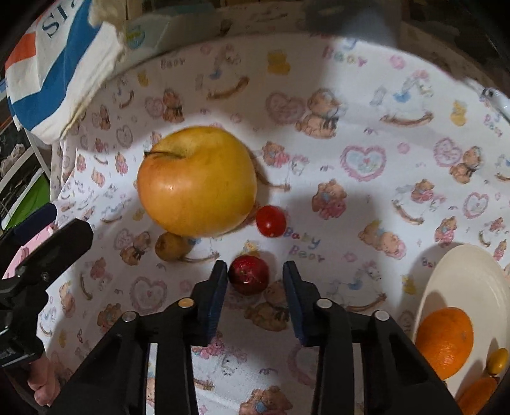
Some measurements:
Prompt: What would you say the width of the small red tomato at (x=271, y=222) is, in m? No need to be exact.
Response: Around 0.02 metres.

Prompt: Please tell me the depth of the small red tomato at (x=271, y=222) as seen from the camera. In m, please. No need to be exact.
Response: Around 0.15 metres.

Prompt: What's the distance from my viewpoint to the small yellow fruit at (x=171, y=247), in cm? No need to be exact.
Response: Around 14 centimetres.

